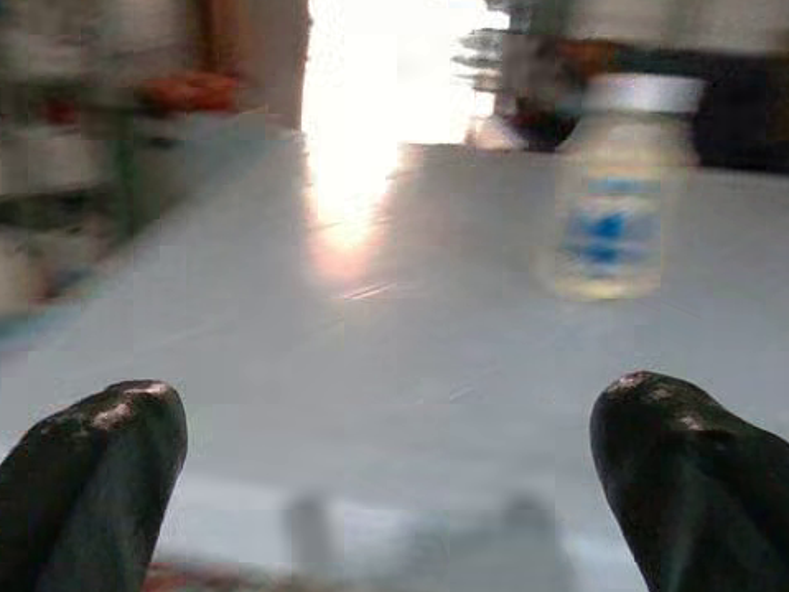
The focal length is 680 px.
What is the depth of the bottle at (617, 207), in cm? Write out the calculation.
Physical size ≈ 13.4 cm
Edge pixels: (600, 299), (643, 75)
Size in the image = √((643 − 600)² + (299 − 75)²) = 228 px
Depth = focal length × physical size ÷ size in the image = 680 × 13.4 ÷ 228 = 40.0 cm
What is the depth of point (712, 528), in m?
0.07
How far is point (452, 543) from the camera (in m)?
0.23
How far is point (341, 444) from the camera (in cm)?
26.9
